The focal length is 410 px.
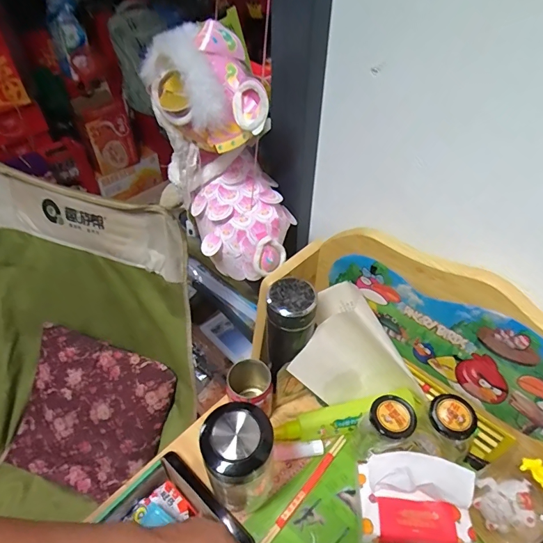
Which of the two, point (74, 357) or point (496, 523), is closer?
point (496, 523)

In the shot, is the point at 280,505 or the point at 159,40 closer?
the point at 159,40

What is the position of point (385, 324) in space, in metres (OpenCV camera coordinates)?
(0.157, 0.074, 0.562)

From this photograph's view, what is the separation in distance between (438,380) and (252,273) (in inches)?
11.37

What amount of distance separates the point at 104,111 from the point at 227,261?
71.38 inches

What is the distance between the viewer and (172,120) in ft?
1.588

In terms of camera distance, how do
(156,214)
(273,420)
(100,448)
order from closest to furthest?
(273,420) < (156,214) < (100,448)

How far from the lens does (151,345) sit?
3.033 ft

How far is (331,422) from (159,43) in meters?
0.523

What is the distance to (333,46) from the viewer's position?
1.478 feet

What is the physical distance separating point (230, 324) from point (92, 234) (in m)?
0.594

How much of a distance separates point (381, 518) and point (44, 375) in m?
0.867

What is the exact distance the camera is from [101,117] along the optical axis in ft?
6.727

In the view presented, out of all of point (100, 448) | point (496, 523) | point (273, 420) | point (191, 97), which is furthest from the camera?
point (100, 448)

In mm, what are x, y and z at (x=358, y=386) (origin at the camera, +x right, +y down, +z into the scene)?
(129, 171, 603)

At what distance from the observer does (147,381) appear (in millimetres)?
932

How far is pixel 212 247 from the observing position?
526mm

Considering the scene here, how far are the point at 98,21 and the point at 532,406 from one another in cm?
186.6

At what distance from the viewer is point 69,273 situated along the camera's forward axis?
941 mm

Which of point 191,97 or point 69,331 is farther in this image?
point 69,331

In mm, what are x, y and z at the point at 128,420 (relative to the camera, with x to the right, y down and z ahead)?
(-331, 344, 941)

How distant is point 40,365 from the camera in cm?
100.7

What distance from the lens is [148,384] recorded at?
36.55 inches
